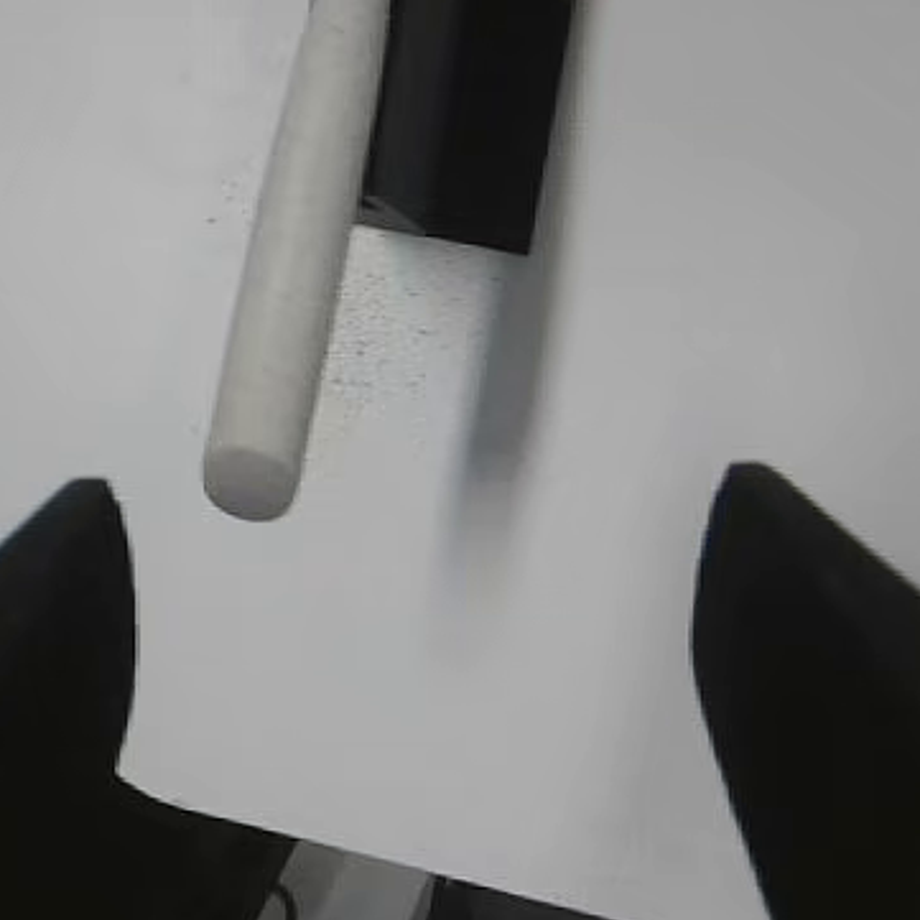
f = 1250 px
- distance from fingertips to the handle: 12.5 centimeters
